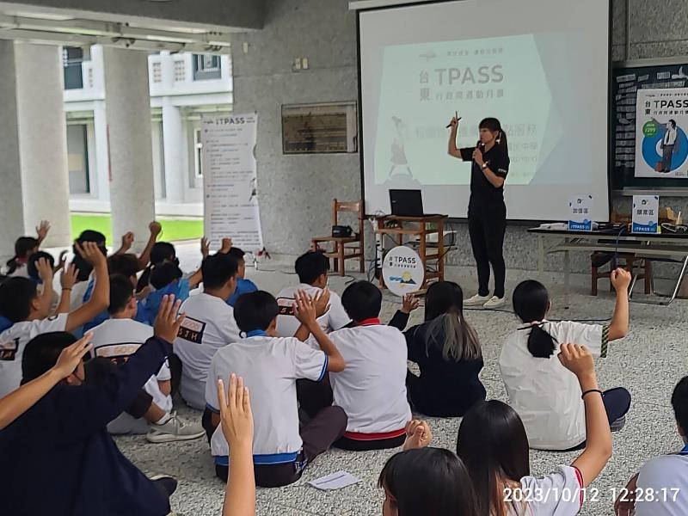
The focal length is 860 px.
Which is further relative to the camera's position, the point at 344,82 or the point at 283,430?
the point at 344,82

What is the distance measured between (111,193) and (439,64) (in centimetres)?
514

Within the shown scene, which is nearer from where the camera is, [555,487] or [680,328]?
[555,487]

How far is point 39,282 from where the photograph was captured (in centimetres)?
511

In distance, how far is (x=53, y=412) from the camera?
2312mm

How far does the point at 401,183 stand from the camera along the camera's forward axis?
325 inches

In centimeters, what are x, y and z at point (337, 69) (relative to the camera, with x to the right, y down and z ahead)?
(-7, -193, 885)

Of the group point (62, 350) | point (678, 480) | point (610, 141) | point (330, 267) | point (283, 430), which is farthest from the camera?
point (330, 267)

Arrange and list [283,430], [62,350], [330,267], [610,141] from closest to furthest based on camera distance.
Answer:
1. [62,350]
2. [283,430]
3. [610,141]
4. [330,267]

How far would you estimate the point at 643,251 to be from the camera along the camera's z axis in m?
6.00

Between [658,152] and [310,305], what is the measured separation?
464 cm

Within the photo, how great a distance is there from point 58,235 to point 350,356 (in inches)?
367

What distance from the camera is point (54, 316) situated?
3580 millimetres

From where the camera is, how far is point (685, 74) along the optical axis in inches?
264

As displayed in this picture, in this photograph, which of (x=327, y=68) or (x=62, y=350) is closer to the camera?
(x=62, y=350)

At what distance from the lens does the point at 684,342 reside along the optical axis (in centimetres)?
524

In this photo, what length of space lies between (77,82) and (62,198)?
1114cm

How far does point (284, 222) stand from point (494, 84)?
3.00m

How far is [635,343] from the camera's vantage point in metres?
5.26

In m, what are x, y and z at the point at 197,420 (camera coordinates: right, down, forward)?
(-0.69, 0.76, 4.05)

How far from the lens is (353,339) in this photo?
3.50 metres

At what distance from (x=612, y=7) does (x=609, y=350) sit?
318 cm

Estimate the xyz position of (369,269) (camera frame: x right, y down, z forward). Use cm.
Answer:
(24, 11, 827)
